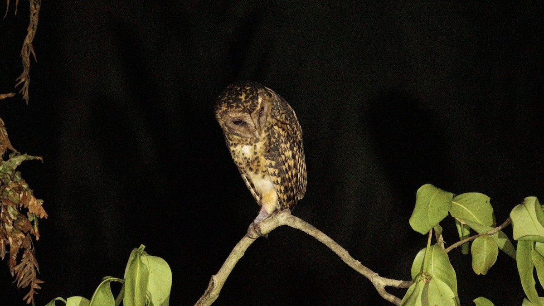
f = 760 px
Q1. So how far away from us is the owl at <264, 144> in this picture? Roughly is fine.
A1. About 171 centimetres

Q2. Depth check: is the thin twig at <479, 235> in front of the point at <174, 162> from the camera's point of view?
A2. Yes

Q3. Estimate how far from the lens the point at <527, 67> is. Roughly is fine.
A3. About 184 centimetres

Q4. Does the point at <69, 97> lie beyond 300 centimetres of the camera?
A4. No

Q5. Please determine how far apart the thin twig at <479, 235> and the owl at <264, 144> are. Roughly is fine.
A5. About 58 centimetres

